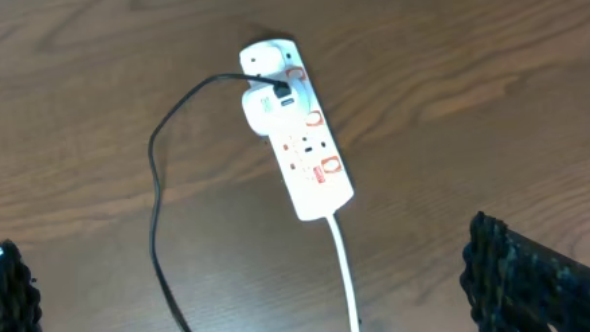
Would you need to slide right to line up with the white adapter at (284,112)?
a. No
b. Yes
b
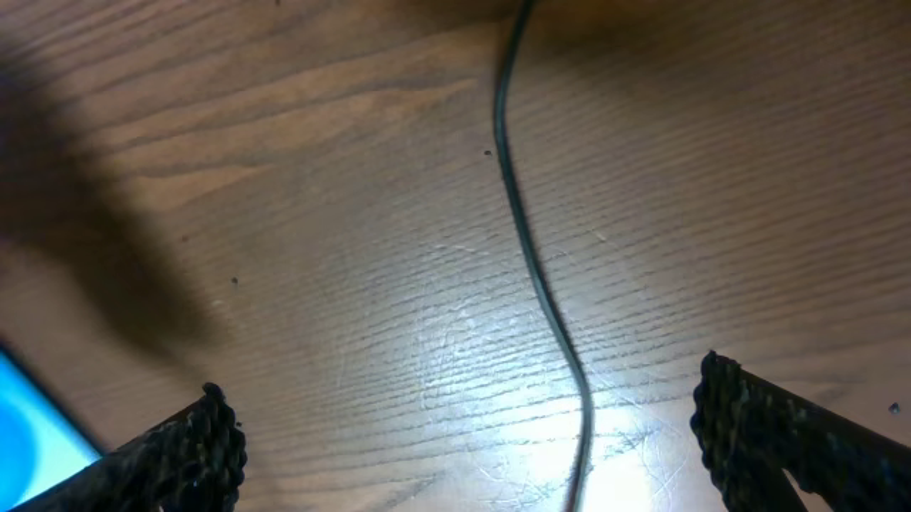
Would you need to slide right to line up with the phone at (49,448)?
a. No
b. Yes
a
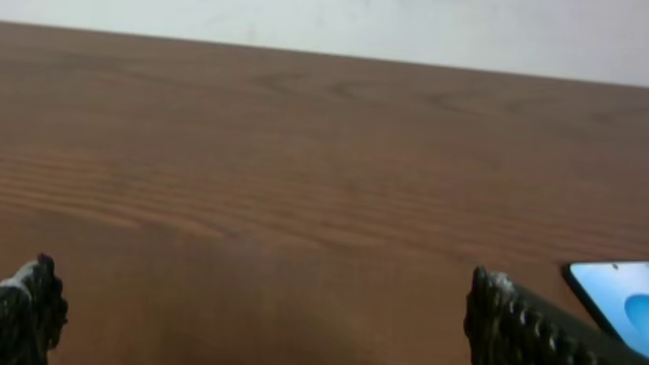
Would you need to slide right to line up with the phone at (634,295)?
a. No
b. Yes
b
